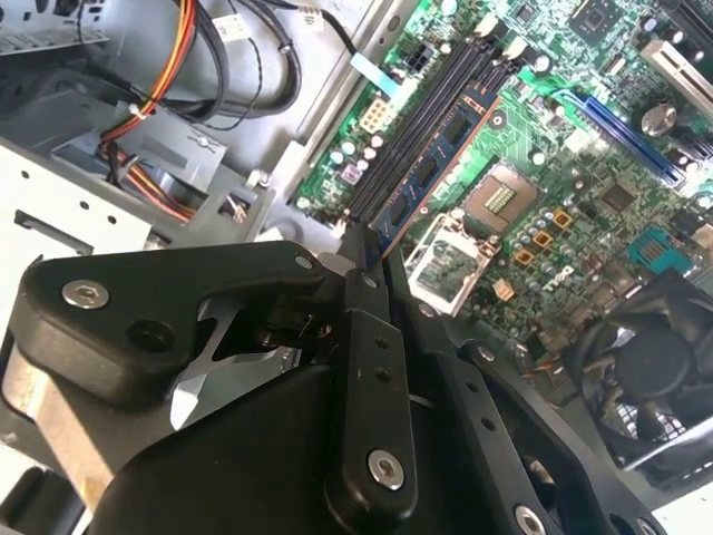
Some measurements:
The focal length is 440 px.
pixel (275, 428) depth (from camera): 69 millimeters
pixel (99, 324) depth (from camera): 66 millimeters
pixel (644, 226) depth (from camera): 312 millimeters
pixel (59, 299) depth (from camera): 66 millimeters
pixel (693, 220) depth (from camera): 294 millimeters
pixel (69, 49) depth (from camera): 228 millimeters
